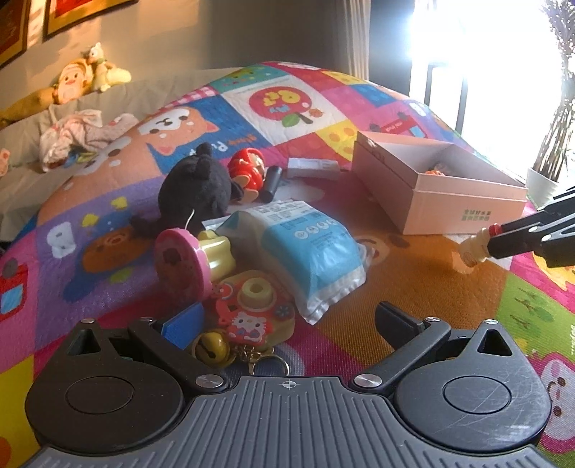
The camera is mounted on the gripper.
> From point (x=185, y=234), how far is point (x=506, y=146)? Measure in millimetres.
Approximately 2958 millimetres.
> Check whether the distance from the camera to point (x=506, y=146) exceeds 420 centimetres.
No.
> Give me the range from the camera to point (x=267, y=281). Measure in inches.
Approximately 6.7 inches.
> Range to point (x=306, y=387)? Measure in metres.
Approximately 0.060 metres.
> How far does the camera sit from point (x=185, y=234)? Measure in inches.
Approximately 6.4 inches.
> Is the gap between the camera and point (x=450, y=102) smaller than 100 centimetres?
No.
